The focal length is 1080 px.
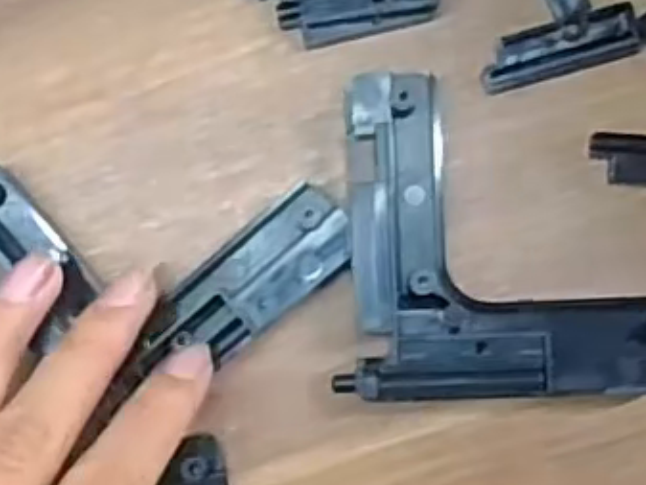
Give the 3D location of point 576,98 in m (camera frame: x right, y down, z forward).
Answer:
(0.058, -0.033, 0.256)

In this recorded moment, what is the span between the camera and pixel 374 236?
244 mm

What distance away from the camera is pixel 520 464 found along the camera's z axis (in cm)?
25.5

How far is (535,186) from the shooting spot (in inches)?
10.15

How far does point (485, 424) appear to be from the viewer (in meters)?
0.26

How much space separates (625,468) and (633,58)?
0.10 m

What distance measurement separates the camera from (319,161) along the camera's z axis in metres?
0.26

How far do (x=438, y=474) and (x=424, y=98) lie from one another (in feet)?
0.29

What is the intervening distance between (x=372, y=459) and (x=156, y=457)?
2.41 inches

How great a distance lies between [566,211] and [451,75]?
42mm

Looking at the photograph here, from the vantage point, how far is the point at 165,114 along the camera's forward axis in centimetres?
26.0

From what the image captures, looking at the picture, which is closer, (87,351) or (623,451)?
(87,351)

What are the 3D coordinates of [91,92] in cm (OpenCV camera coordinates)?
(-5.6, -3.6, 26.1)

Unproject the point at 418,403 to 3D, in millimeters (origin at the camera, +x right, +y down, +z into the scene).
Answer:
(23, 38, 258)

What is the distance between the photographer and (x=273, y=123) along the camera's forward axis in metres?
0.26

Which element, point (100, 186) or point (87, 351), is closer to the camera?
point (87, 351)

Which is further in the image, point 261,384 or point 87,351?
point 261,384

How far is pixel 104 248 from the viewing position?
0.26m

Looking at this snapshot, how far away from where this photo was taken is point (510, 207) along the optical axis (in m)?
0.26

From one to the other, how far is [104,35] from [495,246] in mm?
107
